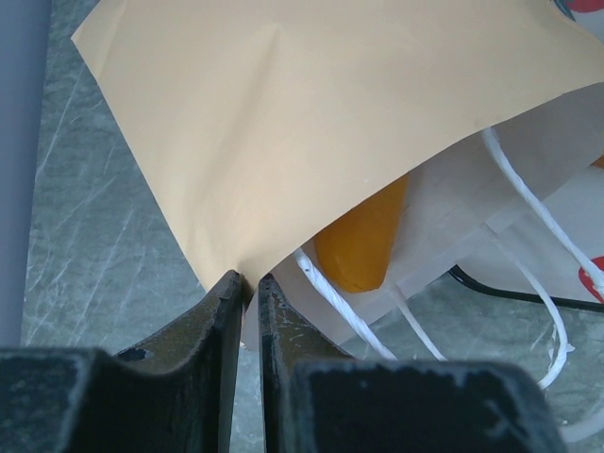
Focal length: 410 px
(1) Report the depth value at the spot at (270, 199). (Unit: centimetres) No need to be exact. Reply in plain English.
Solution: In camera coordinates, the spot at (270, 199) has a depth of 14 centimetres.
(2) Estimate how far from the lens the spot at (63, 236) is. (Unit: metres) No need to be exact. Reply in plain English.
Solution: The spot at (63, 236) lies at roughly 0.41 metres from the camera.
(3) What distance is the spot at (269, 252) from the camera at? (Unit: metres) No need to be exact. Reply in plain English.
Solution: The spot at (269, 252) is at a depth of 0.13 metres.
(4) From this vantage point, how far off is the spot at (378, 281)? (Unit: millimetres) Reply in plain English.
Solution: From where the picture was taken, the spot at (378, 281) is about 263 millimetres away.
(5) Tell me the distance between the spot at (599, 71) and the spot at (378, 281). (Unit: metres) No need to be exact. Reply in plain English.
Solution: Measured in 3D, the distance from the spot at (599, 71) to the spot at (378, 281) is 0.16 metres.
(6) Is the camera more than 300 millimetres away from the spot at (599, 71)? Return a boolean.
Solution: False
